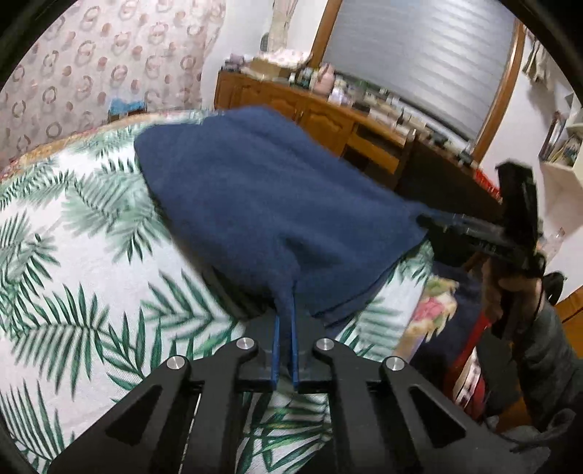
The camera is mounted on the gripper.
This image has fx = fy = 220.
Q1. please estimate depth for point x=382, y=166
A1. 108.9 centimeters.

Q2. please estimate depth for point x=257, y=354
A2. 7.6 centimeters.

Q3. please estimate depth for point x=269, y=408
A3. 10.6 centimeters.

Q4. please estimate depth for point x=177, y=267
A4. 15.5 centimeters.

